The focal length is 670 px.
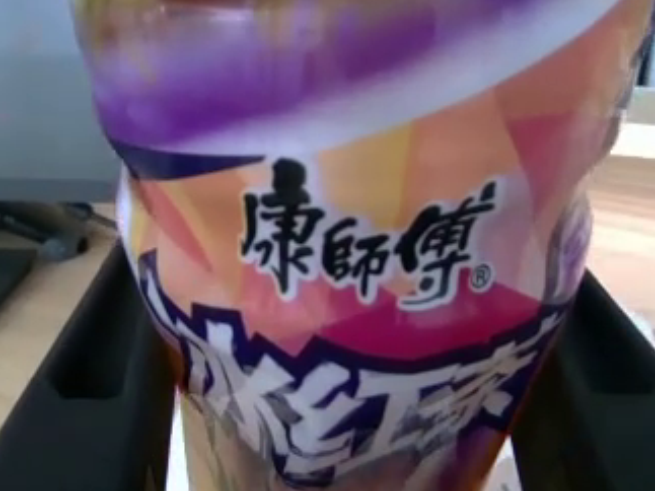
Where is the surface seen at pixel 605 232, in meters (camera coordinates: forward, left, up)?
(0.520, -0.210, 0.010)

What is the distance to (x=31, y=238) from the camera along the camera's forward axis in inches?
25.20

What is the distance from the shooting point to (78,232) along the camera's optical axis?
63.9 cm

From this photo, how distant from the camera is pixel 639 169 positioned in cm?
49.6

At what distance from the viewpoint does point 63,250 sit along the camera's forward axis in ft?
2.00

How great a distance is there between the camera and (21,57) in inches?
17.96

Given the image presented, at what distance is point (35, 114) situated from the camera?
462mm

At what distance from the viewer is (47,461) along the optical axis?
70 millimetres

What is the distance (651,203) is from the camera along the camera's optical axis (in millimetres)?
503
